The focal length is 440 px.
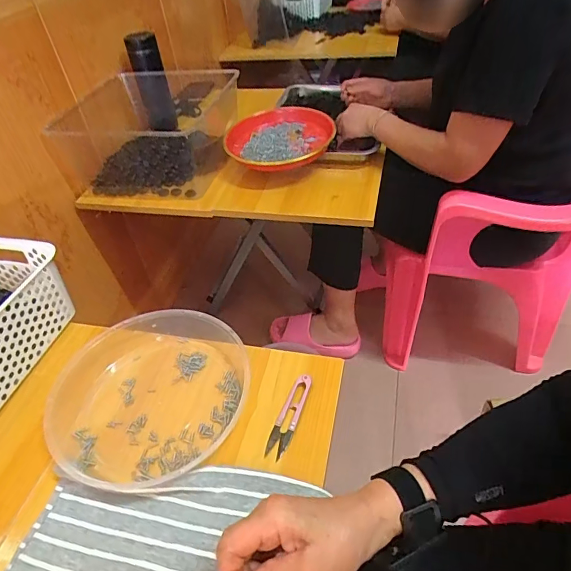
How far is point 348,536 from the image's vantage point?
0.315 meters

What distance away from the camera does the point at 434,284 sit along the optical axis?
116.9cm

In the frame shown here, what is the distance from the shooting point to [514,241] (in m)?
0.839

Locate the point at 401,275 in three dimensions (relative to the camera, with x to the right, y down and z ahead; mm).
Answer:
(266, -23, 1005)

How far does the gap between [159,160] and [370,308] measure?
0.744m

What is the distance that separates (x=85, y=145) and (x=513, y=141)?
0.823 meters

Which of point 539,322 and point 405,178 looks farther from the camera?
point 539,322

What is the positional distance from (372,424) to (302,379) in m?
0.615

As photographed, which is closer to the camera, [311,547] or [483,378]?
[311,547]

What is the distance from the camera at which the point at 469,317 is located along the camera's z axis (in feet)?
4.135

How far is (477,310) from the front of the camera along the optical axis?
4.061 ft

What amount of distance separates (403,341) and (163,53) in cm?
104.6

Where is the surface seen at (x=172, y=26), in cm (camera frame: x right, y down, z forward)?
(-31.2, -71.5, 120.7)

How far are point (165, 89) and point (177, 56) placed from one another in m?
0.328

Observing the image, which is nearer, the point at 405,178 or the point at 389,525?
the point at 389,525

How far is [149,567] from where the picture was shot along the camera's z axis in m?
0.399

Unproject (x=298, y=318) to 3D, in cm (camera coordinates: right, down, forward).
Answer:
(3.4, 8.7, 115.9)

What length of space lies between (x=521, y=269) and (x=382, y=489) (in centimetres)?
72.3

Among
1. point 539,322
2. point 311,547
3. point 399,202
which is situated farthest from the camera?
point 539,322

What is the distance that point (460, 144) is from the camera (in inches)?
28.11

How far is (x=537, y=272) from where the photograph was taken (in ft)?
3.041

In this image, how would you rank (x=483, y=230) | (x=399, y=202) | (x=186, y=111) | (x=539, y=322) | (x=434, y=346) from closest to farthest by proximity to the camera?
(x=483, y=230)
(x=399, y=202)
(x=539, y=322)
(x=186, y=111)
(x=434, y=346)

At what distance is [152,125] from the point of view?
1052mm
